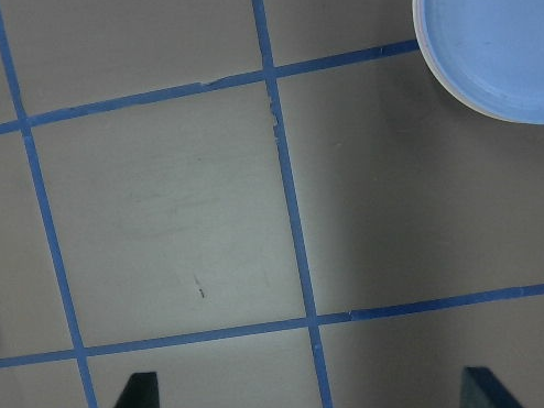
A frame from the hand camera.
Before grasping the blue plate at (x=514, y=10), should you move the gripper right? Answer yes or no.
Yes.
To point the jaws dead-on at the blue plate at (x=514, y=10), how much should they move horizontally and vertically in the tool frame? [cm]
Right: 19.3 cm and up: 18.5 cm.
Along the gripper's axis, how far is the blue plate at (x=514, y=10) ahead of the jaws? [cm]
29.1 cm.
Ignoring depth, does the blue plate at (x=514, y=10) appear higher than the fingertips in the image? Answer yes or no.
Yes.
